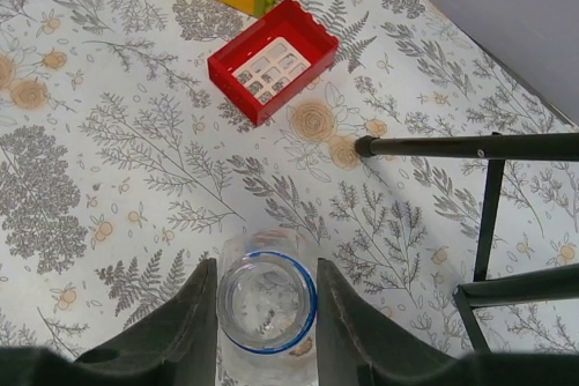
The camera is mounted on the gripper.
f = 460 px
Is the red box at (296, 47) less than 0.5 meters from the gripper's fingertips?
Yes
